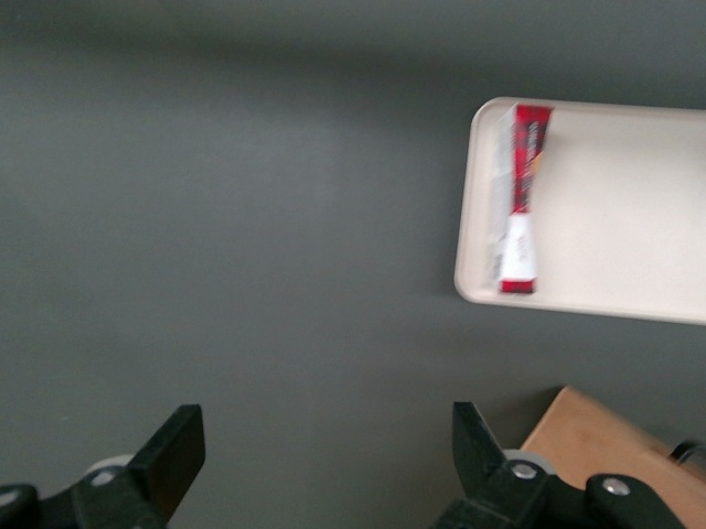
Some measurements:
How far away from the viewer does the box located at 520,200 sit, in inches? 18.3 inches
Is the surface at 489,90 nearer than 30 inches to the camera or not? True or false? true
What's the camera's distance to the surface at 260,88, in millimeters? 576 millimeters
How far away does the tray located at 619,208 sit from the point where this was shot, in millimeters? 558 millimeters
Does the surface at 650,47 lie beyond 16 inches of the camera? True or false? true
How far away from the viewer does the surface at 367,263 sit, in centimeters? 59.2 centimeters
